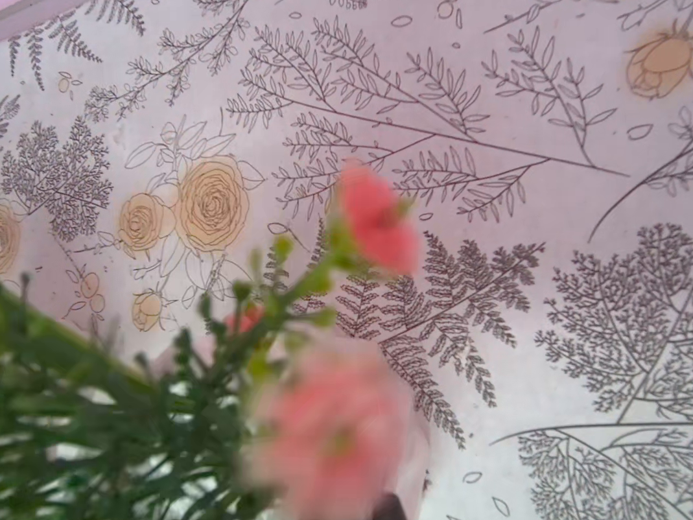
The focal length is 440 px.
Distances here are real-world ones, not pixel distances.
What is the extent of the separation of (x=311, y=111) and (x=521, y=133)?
0.272ft

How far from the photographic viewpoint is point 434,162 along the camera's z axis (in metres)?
0.164

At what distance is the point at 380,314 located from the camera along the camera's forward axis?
167 millimetres

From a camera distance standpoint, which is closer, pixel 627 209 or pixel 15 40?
pixel 627 209

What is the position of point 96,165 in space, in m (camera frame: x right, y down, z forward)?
(-0.128, -0.045, 0.226)

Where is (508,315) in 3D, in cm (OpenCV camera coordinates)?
(5.6, 1.8, 15.1)

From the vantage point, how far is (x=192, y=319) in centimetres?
19.9

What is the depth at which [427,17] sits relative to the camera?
6.66 inches

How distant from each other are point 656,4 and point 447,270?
0.103 m

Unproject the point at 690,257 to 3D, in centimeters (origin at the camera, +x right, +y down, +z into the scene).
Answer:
(10.6, 0.0, 13.3)

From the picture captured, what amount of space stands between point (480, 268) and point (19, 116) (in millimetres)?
263

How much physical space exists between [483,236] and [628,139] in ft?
0.174

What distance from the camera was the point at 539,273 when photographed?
148 mm

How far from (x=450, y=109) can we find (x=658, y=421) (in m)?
0.118

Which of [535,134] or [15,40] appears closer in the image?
[535,134]

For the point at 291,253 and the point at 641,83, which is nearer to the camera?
the point at 641,83

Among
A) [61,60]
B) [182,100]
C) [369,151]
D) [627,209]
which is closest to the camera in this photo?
[627,209]

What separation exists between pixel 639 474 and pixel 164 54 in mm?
251

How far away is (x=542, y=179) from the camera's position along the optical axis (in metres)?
0.150

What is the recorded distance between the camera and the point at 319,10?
0.186m

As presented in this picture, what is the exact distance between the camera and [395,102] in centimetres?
17.1

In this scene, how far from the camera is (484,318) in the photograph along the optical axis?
153mm

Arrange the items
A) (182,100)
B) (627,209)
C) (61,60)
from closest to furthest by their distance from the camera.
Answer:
(627,209), (182,100), (61,60)
